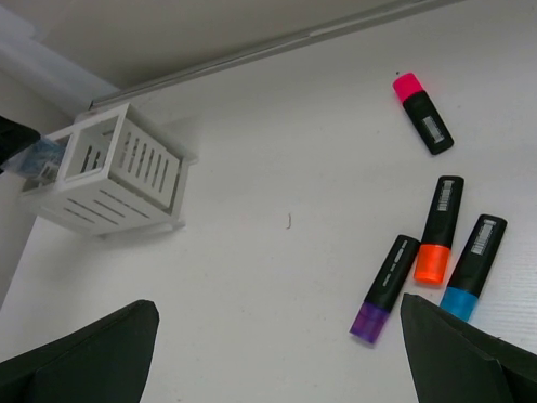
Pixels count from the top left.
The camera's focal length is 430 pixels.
Prompt: Distance from the jaw tips to the pink highlighter at x=422, y=111 along the approach axis? In mm, please. Number only.
Response: 308

Prompt: How far laterally do the gripper fingers have to travel to be aligned with the pink highlighter at x=422, y=111? In mm, please.
Response: 139 right

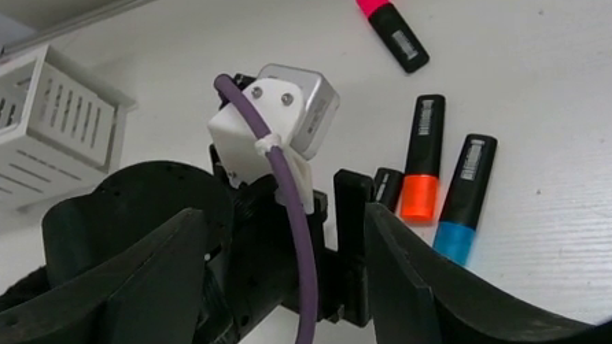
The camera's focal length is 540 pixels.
Prompt: Distance from the jaw tips to the small white block at x=286, y=107 along the approach axis? In mm, please. Number only.
Response: 105

